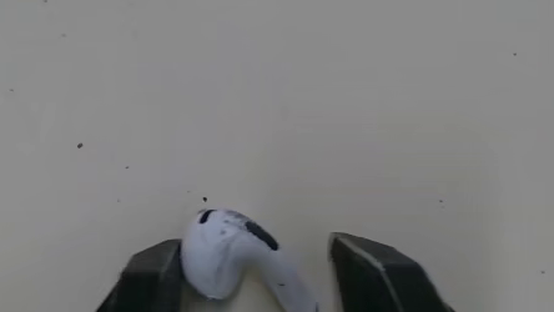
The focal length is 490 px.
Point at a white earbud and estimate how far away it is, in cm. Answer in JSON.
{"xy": [223, 242], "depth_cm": 8.9}
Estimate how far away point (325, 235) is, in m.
0.10
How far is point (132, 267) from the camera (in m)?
0.08
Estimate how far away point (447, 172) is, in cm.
10.9
